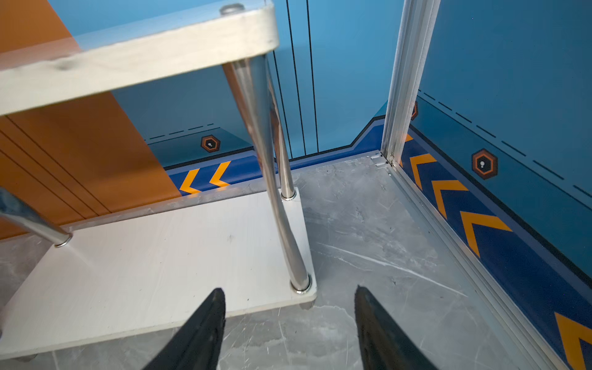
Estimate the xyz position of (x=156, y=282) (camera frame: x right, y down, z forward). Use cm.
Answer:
(-20.5, 15.0, 32.2)

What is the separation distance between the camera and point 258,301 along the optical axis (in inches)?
10.97

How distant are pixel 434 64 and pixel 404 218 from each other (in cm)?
27.6

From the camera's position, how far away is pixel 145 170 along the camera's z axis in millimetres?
517

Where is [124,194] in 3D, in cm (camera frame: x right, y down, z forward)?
(-43.6, 3.8, 55.1)

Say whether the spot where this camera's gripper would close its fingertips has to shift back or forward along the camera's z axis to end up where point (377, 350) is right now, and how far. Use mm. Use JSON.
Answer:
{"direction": "back", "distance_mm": 22}

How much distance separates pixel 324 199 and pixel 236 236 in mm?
210

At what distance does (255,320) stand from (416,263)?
27.5cm

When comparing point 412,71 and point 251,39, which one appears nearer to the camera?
point 251,39

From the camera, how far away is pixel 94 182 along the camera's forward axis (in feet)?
1.69

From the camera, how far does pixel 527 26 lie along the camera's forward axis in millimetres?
245

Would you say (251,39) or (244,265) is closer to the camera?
(251,39)

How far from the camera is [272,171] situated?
0.473 ft

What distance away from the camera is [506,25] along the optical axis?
266 millimetres

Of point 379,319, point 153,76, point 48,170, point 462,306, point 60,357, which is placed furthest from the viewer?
point 48,170

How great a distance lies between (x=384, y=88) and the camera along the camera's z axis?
1.581 feet

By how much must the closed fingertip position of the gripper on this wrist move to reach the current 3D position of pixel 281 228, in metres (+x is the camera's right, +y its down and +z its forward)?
(-0.005, -0.009, 0.091)

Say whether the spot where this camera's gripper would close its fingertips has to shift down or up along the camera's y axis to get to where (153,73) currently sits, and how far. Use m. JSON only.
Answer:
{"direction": "up", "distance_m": 0.094}

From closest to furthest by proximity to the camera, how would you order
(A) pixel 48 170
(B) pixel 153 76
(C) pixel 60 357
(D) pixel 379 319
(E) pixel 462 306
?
(D) pixel 379 319 < (B) pixel 153 76 < (E) pixel 462 306 < (C) pixel 60 357 < (A) pixel 48 170

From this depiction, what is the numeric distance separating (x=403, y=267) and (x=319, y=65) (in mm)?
387

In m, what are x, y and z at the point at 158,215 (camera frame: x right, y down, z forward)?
(-0.263, 0.070, 0.419)

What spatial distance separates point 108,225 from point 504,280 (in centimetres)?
72.6

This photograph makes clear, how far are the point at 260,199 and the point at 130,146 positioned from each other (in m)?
0.33

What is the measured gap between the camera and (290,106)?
0.47m

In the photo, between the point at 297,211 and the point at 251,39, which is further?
the point at 297,211

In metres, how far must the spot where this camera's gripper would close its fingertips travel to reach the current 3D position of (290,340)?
0.26

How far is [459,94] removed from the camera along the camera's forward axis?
0.35 metres
